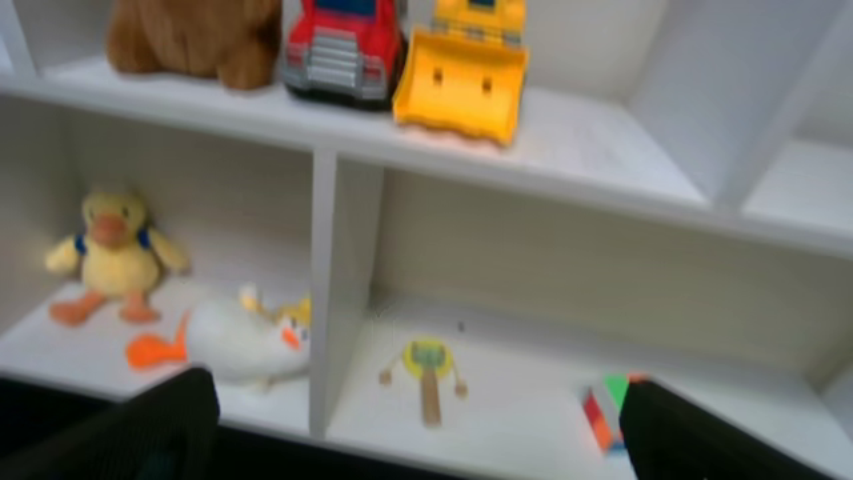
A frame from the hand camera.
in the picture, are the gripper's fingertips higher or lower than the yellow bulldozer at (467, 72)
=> Lower
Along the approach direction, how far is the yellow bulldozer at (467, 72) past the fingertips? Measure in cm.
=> 22.4 cm
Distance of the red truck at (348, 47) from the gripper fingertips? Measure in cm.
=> 23.1 cm
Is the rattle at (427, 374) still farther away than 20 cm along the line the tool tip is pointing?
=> Yes
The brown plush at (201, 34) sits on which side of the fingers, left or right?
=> Left
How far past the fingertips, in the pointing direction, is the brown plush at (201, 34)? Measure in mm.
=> 225 mm
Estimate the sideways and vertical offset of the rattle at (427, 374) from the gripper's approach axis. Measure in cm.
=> Left 0.2 cm, then down 25.2 cm
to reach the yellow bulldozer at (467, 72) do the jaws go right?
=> Yes
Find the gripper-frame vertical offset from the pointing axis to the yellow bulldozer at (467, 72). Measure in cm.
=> Up 3.8 cm
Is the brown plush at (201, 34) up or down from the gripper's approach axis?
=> Up
